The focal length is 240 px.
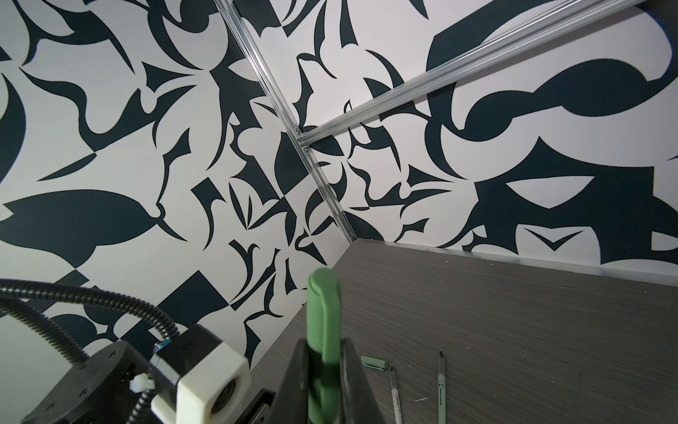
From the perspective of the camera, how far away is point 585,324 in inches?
15.05

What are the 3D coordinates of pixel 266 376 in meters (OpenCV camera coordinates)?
(-0.150, 0.400, 0.626)

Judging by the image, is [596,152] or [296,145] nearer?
[596,152]

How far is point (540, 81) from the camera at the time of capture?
1.196 ft

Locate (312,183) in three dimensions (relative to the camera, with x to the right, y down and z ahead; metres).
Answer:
(-0.043, -0.104, 0.872)

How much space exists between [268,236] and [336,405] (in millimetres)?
711

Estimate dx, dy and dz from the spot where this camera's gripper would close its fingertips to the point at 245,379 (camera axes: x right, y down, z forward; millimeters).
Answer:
(-45, 41, 46)

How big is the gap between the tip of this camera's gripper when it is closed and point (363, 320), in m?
0.560

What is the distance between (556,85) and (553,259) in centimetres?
33.3

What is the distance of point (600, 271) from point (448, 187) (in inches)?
11.65

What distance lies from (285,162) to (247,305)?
44.9 centimetres

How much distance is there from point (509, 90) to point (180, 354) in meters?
0.539

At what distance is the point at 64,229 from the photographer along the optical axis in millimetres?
497

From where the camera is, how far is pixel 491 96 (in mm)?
414

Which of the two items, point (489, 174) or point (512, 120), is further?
point (489, 174)

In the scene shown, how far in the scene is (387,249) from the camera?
769 millimetres

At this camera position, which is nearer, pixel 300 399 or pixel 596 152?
pixel 300 399

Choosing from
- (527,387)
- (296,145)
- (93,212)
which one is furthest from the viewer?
(296,145)

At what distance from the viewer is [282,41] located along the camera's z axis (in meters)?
0.631

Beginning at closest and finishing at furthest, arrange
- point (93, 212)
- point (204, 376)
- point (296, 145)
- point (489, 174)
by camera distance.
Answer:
point (204, 376), point (489, 174), point (93, 212), point (296, 145)

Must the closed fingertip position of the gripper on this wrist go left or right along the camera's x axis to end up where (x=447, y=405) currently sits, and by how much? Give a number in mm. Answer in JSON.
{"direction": "right", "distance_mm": 206}

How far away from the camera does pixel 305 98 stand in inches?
27.57

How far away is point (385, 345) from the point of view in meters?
0.524

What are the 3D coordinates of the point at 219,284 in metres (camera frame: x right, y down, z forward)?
(-0.300, 0.189, 0.685)

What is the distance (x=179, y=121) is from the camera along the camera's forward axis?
620mm

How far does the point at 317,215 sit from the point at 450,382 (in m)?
0.599

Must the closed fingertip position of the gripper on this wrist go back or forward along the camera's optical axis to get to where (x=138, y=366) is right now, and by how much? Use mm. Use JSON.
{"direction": "forward", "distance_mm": 89}
